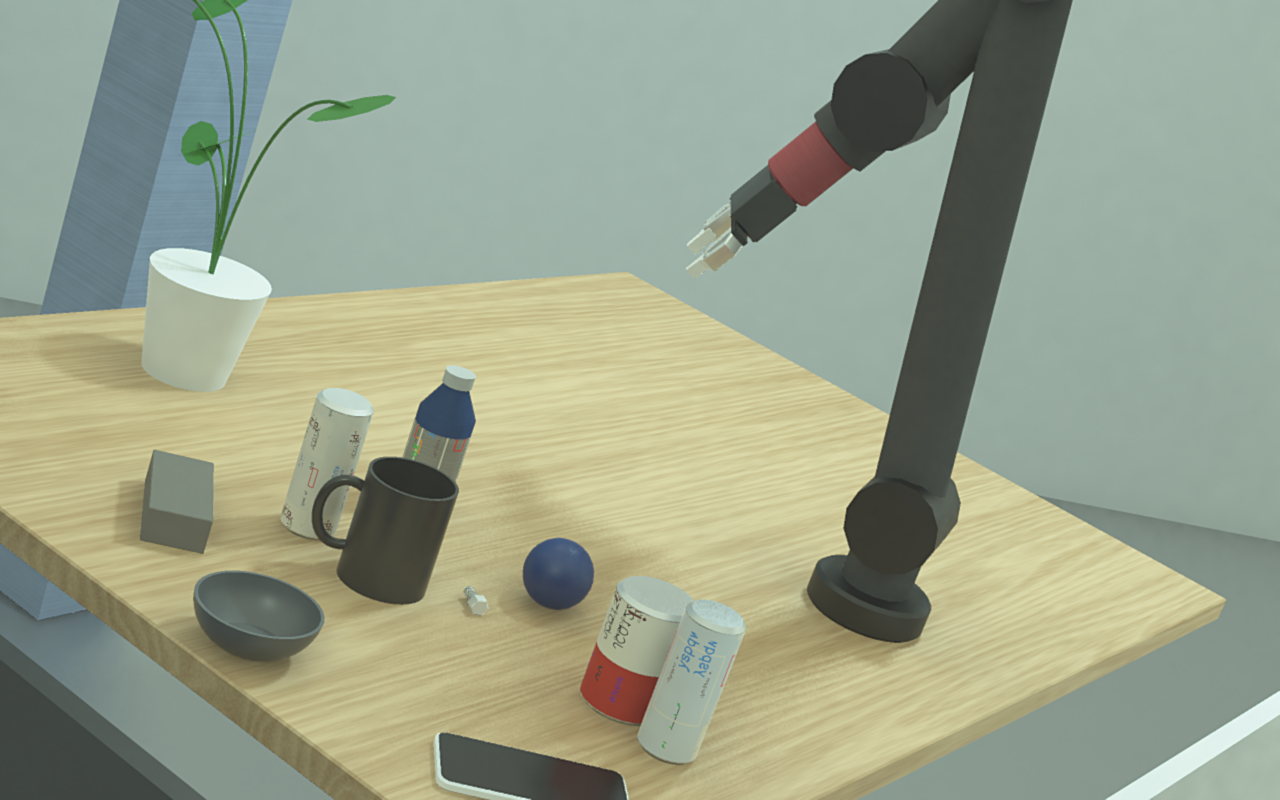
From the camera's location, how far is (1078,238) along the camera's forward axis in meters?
5.114

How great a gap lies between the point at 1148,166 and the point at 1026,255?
0.358 metres

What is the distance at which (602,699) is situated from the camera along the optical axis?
1826 mm

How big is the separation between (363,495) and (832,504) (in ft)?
2.542

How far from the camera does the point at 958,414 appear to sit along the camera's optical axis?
2136 millimetres

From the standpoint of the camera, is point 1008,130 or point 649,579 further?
point 1008,130

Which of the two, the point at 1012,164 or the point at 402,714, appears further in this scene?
the point at 1012,164

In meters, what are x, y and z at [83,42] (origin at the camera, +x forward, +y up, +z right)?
(4.201, 0.700, -1.090)

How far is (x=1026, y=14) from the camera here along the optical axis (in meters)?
2.014

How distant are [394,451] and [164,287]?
0.286 metres

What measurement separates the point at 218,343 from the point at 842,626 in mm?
694

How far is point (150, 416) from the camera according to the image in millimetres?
2098

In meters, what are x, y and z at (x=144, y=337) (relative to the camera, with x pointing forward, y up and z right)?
(2.194, 0.064, -0.507)

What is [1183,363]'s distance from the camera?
536.9cm

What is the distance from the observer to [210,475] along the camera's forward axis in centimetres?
193.9

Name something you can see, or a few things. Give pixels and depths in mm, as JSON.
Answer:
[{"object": "phone", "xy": [518, 773], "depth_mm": 1682}, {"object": "can", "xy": [632, 648], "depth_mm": 1806}]

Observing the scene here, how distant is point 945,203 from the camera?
82.41 inches

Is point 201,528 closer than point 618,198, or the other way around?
point 201,528
